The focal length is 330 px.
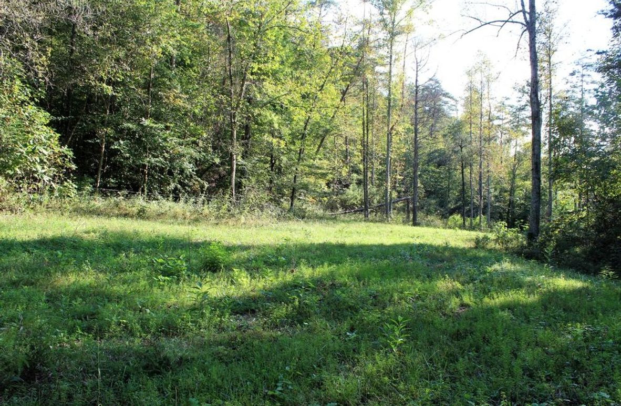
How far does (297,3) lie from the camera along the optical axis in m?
15.2

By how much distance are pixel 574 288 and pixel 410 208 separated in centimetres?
3648

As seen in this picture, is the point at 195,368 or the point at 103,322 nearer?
the point at 195,368

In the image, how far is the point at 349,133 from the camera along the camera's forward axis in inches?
1038

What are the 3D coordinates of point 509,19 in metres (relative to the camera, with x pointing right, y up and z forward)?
(7.41, 6.84, 12.38)

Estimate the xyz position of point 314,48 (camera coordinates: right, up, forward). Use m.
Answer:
(0.24, 9.30, 20.03)

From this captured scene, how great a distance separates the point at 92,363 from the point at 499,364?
4397 mm

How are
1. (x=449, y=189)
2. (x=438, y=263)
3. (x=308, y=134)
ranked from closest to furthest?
(x=438, y=263)
(x=308, y=134)
(x=449, y=189)

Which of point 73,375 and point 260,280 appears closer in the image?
point 73,375

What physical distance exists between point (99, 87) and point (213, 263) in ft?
37.8

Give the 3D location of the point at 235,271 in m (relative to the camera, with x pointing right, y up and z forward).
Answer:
(-1.48, -1.36, 6.57)

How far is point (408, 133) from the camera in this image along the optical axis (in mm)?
37719

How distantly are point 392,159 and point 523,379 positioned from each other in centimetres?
3632

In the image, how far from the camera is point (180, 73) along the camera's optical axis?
17.5m

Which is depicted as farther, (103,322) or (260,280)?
(260,280)

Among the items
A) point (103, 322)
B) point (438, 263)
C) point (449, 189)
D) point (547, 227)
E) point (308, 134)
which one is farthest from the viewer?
point (449, 189)

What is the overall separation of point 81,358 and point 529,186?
43729 mm

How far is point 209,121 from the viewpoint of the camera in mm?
17984

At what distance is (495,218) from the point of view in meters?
42.8

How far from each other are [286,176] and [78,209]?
1244 centimetres

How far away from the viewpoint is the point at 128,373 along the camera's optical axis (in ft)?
11.4

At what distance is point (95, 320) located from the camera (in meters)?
4.45

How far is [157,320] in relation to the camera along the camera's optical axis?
447 centimetres
